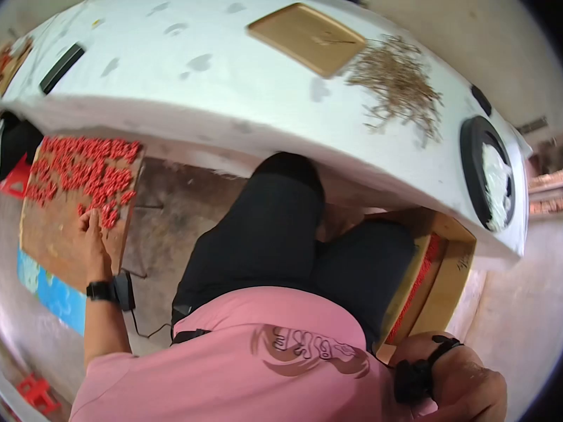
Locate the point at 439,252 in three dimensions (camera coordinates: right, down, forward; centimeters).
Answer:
(57.9, 15.0, 62.2)

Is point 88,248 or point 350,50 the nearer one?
point 88,248

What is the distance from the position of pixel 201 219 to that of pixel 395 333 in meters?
0.935

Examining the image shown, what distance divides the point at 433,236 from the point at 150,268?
1220 millimetres

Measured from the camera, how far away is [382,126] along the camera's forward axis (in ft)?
1.018

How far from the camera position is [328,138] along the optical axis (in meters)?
0.293

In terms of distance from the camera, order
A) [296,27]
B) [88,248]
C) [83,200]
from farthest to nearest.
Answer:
[83,200]
[296,27]
[88,248]

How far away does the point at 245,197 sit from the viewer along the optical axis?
43.7 centimetres

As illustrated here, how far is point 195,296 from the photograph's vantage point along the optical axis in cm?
32.6

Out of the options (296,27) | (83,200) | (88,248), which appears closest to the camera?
(88,248)

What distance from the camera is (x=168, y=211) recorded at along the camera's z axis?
35.68 inches

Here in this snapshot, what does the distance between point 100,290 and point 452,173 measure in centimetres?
68.9

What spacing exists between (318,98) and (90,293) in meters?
0.498

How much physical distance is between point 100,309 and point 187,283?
0.180 m

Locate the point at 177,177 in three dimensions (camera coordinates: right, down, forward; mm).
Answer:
(-475, -154, 901)

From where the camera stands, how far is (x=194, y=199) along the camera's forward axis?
3.027 ft

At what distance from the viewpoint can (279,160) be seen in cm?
46.4

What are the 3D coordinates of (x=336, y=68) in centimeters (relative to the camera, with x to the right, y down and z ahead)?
(10.4, -25.0, 31.4)

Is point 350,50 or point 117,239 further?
point 117,239

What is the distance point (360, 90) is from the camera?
0.317m

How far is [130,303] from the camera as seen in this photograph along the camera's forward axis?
0.951 feet

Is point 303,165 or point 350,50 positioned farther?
point 303,165

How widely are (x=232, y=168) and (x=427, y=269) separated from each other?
0.791 metres
